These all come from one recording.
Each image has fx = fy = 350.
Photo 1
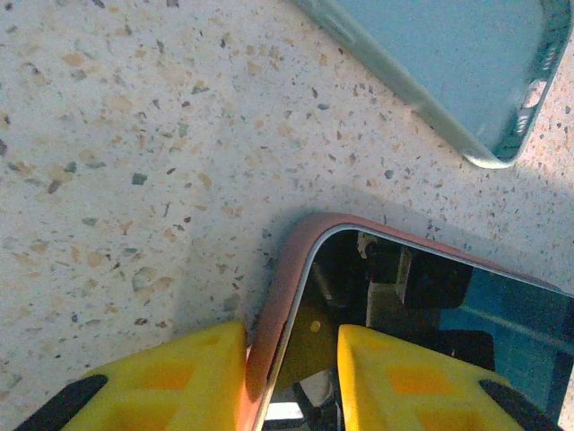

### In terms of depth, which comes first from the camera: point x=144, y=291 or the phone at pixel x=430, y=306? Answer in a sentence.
That would be point x=144, y=291.

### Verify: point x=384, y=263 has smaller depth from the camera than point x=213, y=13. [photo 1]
no

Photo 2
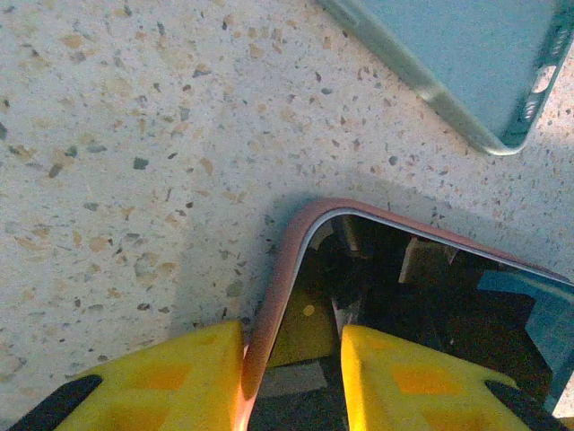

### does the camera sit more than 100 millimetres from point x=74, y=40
no

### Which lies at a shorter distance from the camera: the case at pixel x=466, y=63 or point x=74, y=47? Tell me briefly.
Should be point x=74, y=47.

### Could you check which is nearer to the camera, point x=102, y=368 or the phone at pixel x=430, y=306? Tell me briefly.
Point x=102, y=368, by the look of it.

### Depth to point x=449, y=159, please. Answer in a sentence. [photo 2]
I'd estimate 122 millimetres.

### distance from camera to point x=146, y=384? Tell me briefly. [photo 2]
Estimated at 65 millimetres.

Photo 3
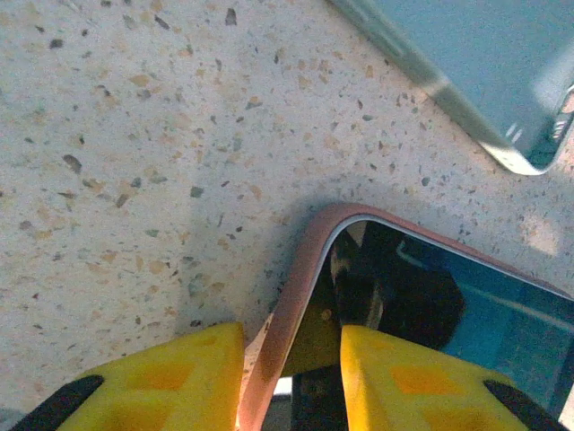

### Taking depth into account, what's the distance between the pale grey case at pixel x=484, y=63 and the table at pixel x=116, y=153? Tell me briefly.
Looks like 115 millimetres.

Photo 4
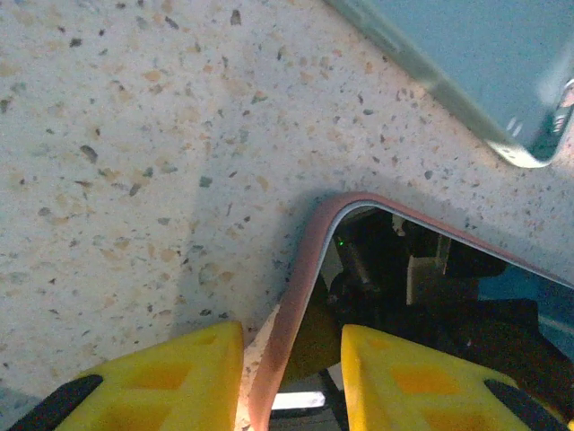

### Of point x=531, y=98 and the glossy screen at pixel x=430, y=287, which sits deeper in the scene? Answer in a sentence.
The farther one is point x=531, y=98.

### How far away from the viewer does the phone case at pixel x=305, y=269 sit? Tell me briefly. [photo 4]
Around 91 millimetres.

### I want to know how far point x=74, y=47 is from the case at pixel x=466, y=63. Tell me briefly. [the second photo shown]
Estimated: 114 millimetres.

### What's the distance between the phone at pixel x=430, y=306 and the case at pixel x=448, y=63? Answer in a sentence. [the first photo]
It's about 82 millimetres.

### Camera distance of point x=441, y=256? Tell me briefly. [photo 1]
118 millimetres or so.

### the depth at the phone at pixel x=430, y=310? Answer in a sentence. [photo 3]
It's about 114 millimetres away.

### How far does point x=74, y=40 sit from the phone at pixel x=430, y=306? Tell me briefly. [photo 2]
Around 119 millimetres.

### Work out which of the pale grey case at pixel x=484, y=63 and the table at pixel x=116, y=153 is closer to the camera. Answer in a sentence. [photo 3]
The table is closer to the camera.

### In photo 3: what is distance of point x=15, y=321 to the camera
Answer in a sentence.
It's roughly 71 millimetres from the lens.

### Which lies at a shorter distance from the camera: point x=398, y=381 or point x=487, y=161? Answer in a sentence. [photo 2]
It looks like point x=398, y=381 is nearer.

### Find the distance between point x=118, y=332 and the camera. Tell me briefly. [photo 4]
Around 81 millimetres.

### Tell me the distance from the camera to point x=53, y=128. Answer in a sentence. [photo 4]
The depth is 71 millimetres.

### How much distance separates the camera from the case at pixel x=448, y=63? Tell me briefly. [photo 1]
115 millimetres or so.

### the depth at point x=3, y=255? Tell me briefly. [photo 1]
68 millimetres from the camera.

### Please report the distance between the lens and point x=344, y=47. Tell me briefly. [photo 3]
About 92 millimetres from the camera.

